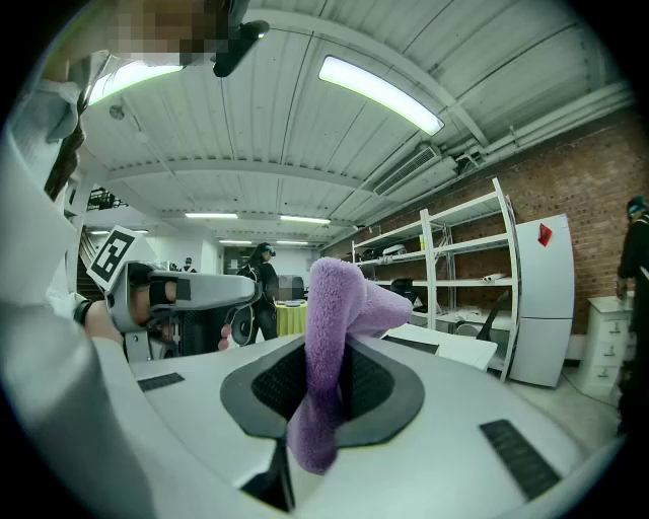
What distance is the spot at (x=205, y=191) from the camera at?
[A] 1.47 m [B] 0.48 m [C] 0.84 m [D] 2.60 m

[D] 2.60 m

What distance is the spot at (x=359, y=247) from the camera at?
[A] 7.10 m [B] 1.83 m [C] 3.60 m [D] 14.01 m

[C] 3.60 m

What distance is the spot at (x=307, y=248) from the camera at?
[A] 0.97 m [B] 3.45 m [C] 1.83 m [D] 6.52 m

[D] 6.52 m

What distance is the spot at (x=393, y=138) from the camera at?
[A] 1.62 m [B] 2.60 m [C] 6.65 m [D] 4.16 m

[A] 1.62 m

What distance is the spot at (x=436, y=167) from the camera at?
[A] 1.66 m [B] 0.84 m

[A] 1.66 m

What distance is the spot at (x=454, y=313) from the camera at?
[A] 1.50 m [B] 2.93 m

[A] 1.50 m

